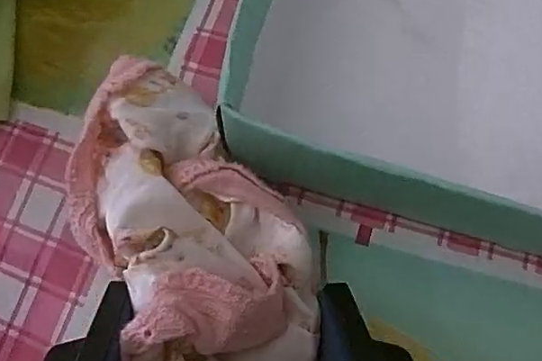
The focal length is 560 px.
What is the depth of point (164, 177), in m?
0.114
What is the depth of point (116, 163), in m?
0.118
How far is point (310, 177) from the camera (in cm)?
12.7
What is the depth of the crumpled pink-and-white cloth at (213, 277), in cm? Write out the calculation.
True size ≈ 3.9 cm
Opposite edges: (128, 291), (317, 262)
Size in pixels = sqrt((317 - 128)^2 + (291 - 262)^2) = 191 px
Distance = focal length * true size / size in pixels = 560 * 3.9 / 191 = 11.4 cm
